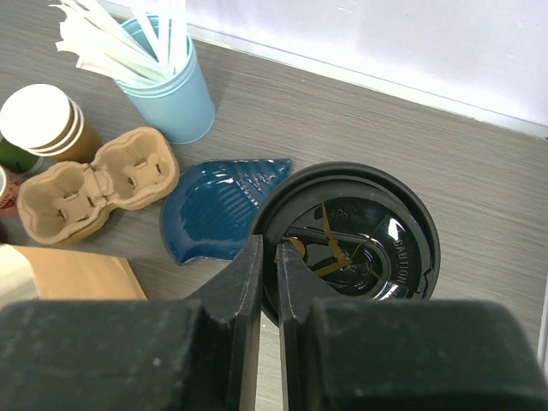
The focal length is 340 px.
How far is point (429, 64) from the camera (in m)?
0.52
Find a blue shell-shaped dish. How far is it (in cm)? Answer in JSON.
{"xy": [214, 203], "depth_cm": 49.4}
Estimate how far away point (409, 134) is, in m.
0.54
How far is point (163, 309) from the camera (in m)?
0.03
